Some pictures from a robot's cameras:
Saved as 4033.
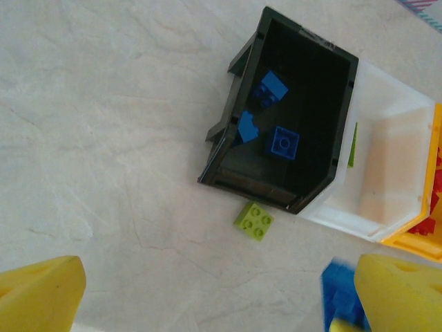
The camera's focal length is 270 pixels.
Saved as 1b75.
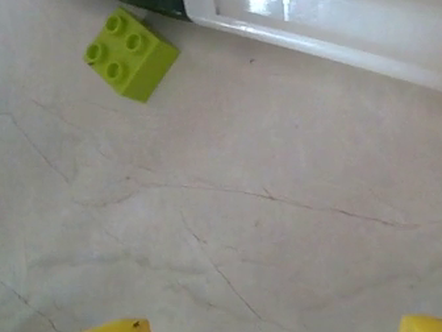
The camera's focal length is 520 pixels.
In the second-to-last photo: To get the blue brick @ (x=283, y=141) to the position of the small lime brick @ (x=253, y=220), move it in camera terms 3.8 centimeters to the left, 9.0 centimeters down and 2.1 centimeters back.
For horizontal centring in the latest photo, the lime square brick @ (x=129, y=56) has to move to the right.
